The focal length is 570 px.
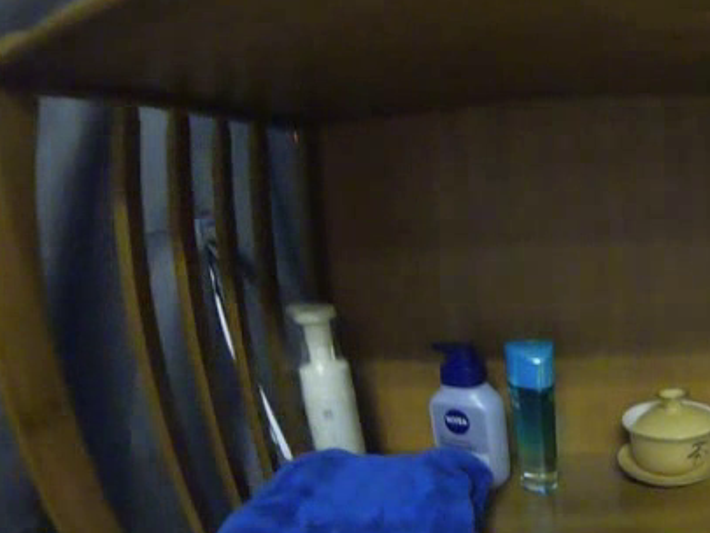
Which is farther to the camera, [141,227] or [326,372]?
[326,372]

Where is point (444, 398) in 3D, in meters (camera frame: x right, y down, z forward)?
(0.073, 0.128, 0.463)

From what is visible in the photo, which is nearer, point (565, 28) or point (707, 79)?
point (565, 28)

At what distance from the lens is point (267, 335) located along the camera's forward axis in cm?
47.8

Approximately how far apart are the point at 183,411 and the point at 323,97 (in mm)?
287

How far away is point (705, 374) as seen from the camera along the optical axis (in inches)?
16.79

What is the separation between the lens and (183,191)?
394mm

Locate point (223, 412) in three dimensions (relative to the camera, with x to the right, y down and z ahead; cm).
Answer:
(-10.6, 12.1, 40.9)

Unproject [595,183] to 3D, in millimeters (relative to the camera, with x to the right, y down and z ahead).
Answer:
(204, -87, 457)

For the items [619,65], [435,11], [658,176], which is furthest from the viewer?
[658,176]

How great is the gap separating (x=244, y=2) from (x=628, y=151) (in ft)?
1.17

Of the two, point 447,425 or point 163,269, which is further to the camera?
point 447,425

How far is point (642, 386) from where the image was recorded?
1.488 feet

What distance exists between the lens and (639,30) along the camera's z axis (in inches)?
11.05

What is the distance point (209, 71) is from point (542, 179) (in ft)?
1.00

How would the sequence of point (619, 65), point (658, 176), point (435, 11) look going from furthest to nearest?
point (658, 176), point (619, 65), point (435, 11)

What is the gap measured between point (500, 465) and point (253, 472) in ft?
0.69

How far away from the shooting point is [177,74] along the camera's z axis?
331 millimetres

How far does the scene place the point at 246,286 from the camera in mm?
462

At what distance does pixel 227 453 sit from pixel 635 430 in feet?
1.07

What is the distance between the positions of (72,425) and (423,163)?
1.286 feet

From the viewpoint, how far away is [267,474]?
0.43 m

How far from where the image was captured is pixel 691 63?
1.081 feet
